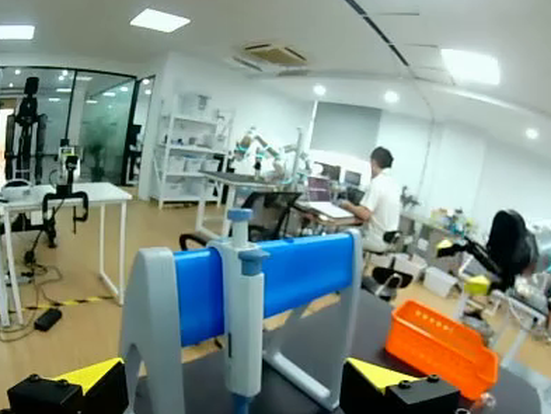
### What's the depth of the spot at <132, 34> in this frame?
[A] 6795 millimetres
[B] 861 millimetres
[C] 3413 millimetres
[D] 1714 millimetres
C

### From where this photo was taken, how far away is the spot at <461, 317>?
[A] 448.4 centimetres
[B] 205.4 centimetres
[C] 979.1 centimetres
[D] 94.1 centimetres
B

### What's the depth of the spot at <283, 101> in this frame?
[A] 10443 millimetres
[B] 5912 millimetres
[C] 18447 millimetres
B

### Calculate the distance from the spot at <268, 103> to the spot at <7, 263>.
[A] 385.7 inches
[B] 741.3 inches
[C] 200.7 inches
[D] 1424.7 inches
C

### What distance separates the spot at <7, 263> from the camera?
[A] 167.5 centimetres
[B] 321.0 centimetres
A

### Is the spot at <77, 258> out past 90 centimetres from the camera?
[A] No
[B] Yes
B

